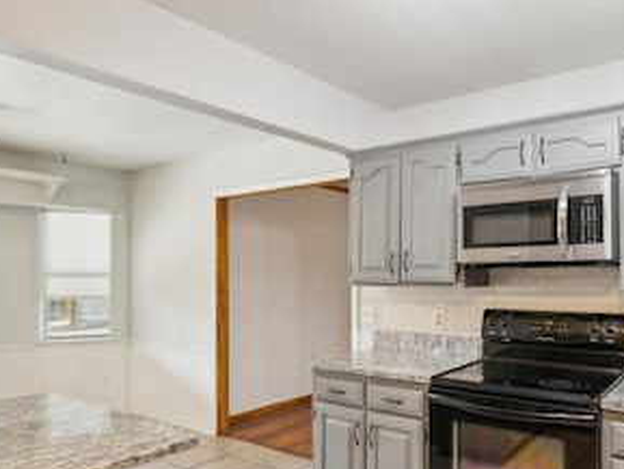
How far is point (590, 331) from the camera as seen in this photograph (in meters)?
2.19

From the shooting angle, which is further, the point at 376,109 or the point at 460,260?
the point at 376,109

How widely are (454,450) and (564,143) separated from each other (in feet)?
4.98

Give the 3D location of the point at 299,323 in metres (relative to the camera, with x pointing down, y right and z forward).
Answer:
(0.97, -0.06, 5.37)

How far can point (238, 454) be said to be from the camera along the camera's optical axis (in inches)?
157

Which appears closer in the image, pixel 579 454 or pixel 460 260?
pixel 579 454

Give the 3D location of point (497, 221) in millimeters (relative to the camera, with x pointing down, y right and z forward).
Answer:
(-62, 954, 2358)

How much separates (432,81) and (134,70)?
56.4 inches

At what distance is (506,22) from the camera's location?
2.04 metres

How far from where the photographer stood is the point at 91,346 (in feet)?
17.4

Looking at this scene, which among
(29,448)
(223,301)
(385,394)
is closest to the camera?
(29,448)

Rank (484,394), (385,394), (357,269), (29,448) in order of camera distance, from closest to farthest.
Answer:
(29,448), (484,394), (385,394), (357,269)

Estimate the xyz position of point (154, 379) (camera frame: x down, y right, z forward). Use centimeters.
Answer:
(144, -141, 516)

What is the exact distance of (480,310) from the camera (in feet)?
8.97

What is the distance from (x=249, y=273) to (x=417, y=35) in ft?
10.5

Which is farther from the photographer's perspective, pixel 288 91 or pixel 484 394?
pixel 288 91

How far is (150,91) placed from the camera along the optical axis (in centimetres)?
230

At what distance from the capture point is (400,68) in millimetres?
2595

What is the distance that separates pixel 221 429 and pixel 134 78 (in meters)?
3.26

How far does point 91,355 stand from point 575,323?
15.0 feet

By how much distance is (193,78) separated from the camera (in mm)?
2365

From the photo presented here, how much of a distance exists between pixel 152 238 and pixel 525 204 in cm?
399

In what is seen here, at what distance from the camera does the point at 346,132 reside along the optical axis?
9.89 ft
